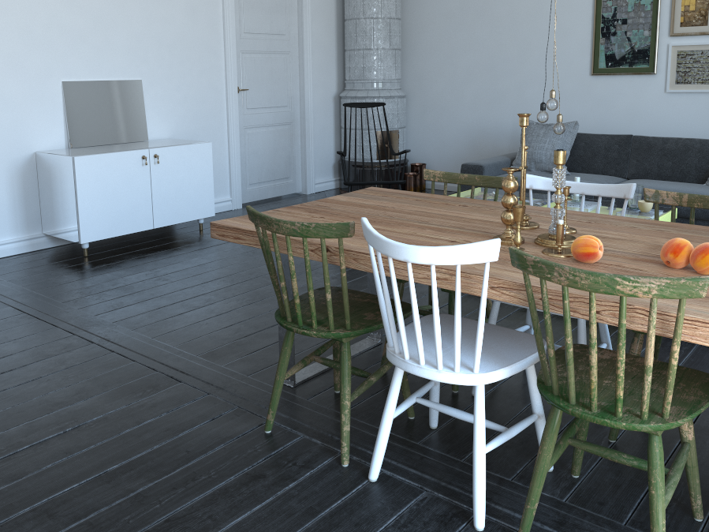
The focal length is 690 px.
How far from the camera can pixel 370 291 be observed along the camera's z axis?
3335 millimetres

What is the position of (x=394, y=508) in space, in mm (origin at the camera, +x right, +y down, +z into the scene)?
(117, 710, 2144)

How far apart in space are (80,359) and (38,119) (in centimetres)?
254

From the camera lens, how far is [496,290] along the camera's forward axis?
191 centimetres

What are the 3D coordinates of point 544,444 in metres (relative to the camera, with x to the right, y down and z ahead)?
(0.51, 0.47, 1.93)

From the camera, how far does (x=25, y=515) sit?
2.12 m

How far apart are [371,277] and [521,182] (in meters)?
1.04

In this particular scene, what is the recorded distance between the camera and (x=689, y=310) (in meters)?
1.65

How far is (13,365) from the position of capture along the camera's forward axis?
315 cm

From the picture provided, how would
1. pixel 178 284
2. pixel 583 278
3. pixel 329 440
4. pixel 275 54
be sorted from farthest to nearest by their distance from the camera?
1. pixel 275 54
2. pixel 178 284
3. pixel 329 440
4. pixel 583 278

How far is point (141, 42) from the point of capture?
5.49 m

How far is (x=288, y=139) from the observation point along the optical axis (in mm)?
7078

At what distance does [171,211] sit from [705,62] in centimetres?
450

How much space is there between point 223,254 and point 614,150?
3397 millimetres

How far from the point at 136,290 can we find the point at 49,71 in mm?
1982

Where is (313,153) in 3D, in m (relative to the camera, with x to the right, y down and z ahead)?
(-0.44, -1.19, 7.30)

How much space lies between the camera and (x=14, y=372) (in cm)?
307

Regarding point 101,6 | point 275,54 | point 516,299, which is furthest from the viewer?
point 275,54

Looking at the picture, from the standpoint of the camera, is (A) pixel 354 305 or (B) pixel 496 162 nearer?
(A) pixel 354 305

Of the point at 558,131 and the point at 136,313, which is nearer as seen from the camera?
the point at 136,313

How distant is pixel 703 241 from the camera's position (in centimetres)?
230

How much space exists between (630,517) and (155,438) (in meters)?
1.57

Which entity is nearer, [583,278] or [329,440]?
[583,278]
